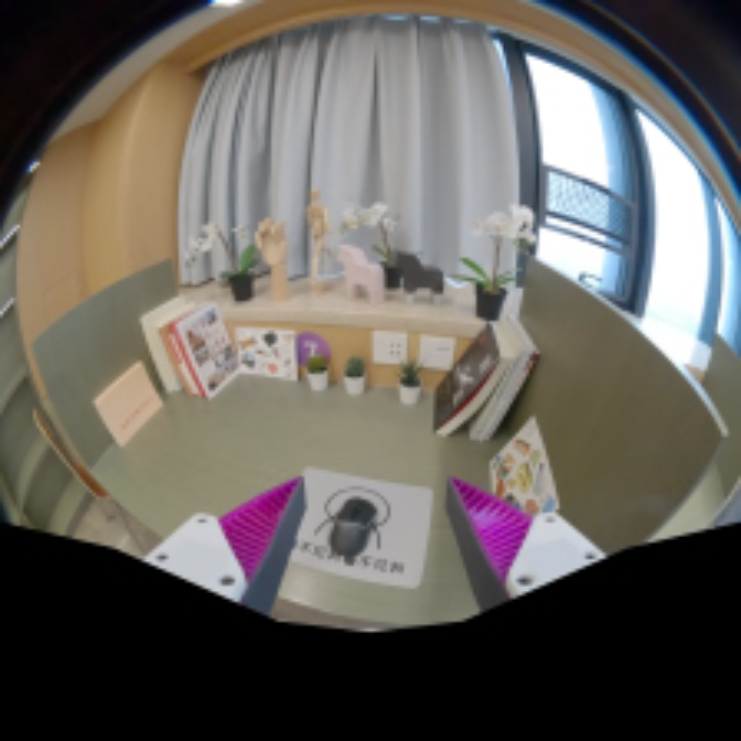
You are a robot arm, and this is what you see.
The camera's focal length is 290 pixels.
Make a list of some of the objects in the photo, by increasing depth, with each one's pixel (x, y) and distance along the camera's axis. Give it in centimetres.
black computer mouse: [348, 537], 38.5 cm
white mouse pad: [365, 530], 40.4 cm
book: [521, 474], 42.5 cm
white orchid plant: [514, 226], 45.6 cm
book: [491, 418], 57.0 cm
book: [464, 388], 59.1 cm
small potted plant: [411, 372], 69.7 cm
book: [167, 312], 70.1 cm
black animal figurine: [415, 276], 70.8 cm
wooden mannequin figure: [272, 243], 71.0 cm
book: [203, 339], 71.1 cm
white orchid plant: [378, 216], 72.4 cm
small potted plant: [355, 365], 73.2 cm
pink animal figurine: [358, 272], 73.4 cm
small potted plant: [315, 365], 75.7 cm
wooden mannequin figure: [319, 223], 76.5 cm
white orchid plant: [243, 262], 78.7 cm
book: [262, 352], 81.1 cm

